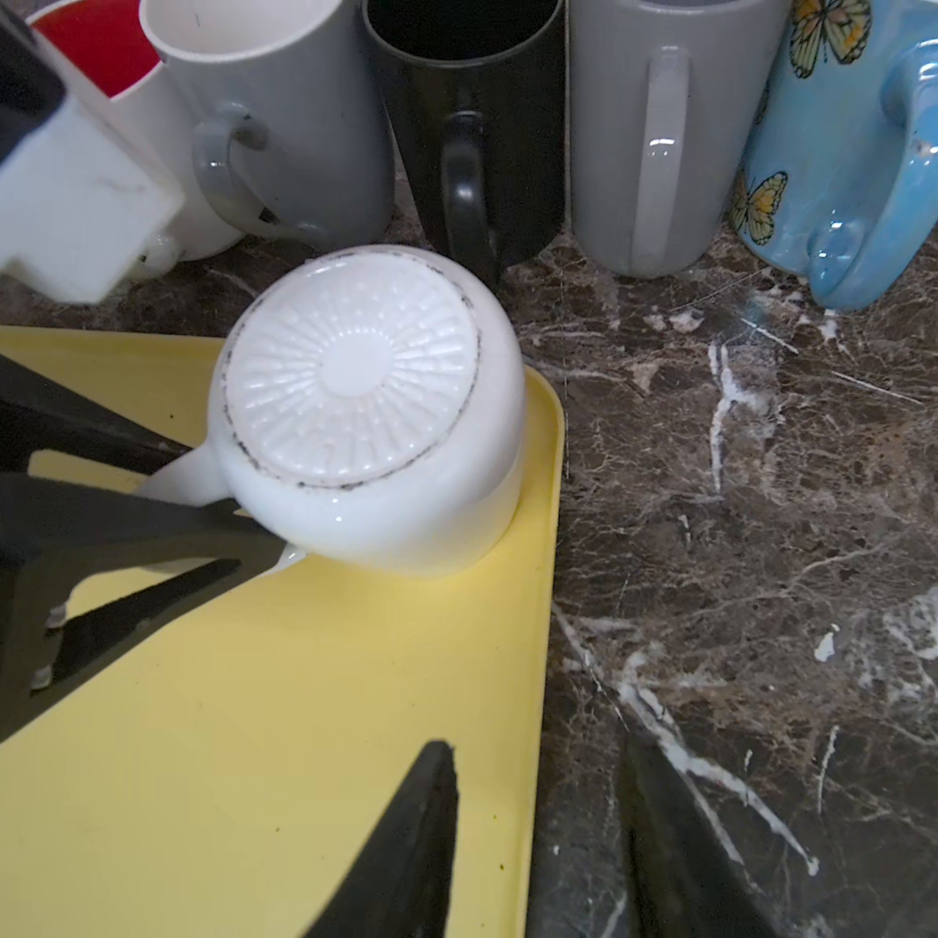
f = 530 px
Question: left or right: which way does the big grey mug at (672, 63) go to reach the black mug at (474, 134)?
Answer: left

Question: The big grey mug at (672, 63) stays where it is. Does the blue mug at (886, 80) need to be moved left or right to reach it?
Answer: left

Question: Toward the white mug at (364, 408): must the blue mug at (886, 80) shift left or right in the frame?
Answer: left

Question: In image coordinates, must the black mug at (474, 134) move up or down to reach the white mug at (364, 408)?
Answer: down

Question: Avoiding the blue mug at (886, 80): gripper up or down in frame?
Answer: down

